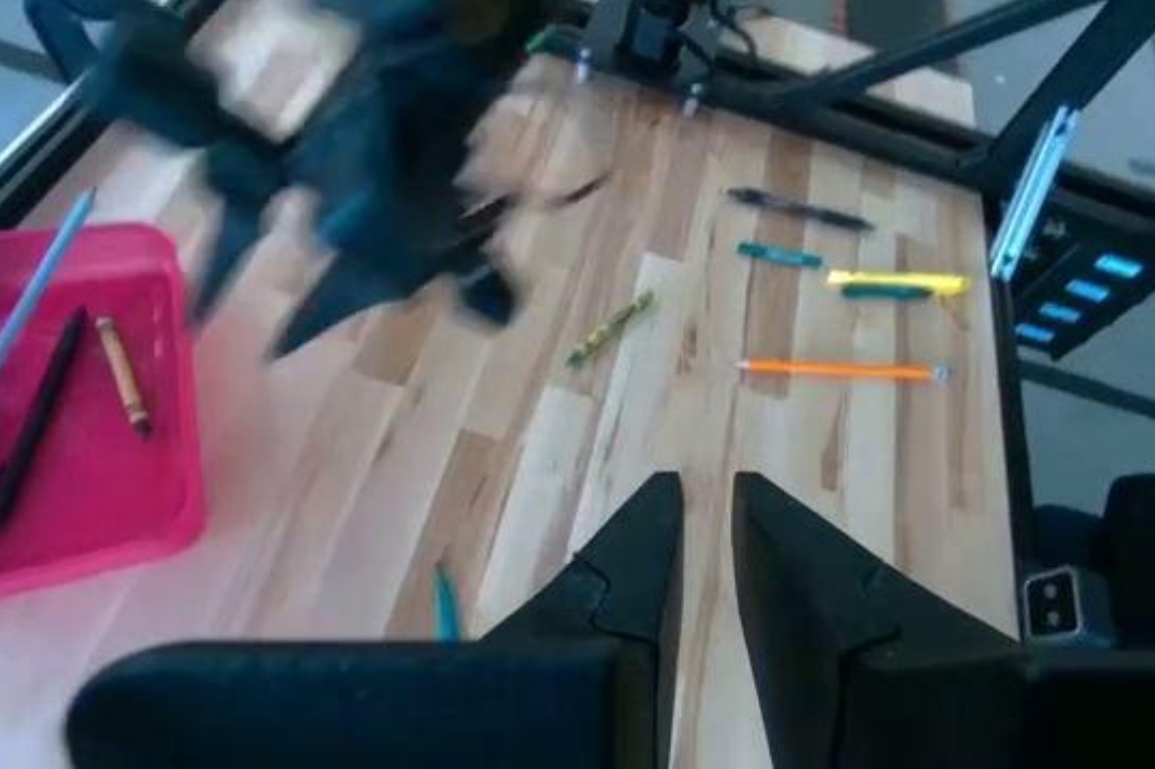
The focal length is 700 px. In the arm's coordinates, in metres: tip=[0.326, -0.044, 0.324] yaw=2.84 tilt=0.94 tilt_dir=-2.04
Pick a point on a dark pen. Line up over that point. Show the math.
Dark pen: at (1, 498)
Where the gripper would land: (538, 743)
Offset right in the picture ≈ -0.300 m
Offset up in the picture ≈ 0.111 m
Picture right, in the arm's axes = (cos(yaw), sin(yaw)) = (cos(2.84), sin(2.84)) = (-0.955, 0.297)
Picture up, in the arm's axes = (-sin(yaw), cos(yaw)) = (-0.297, -0.955)
Move = offset right × picture right + offset up × picture up = -0.300 × (-0.955, 0.297) + 0.111 × (-0.297, -0.955) = (0.254, -0.195) m
New position = tip + move = (0.326, -0.044) + (0.254, -0.195) = (0.580, -0.239) m
Length of the move = √(0.254² + (-0.195)²) = 0.320 m
Lined up to begin with (within 0.02 m)? 0.320 ≥ 0.02, so no
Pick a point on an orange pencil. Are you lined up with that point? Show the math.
Orange pencil: at (759, 365)
Where the gripper would land: (538, 743)
Offset right in the picture ≈ 0.145 m
Offset up in the picture ≈ 0.263 m
Picture right, in the arm's axes = (cos(yaw), sin(yaw)) = (cos(2.84), sin(2.84)) = (-0.955, 0.297)
Picture up, in the arm's axes = (-sin(yaw), cos(yaw)) = (-0.297, -0.955)
Move = offset right × picture right + offset up × picture up = 0.145 × (-0.955, 0.297) + 0.263 × (-0.297, -0.955) = (-0.217, -0.208) m
New position = tip + move = (0.326, -0.044) + (-0.217, -0.208) = (0.109, -0.252) m
Length of the move = √((-0.217)² + (-0.208)²) = 0.301 m
Lined up (within 0.02 m)? 0.301 ≥ 0.02, so no
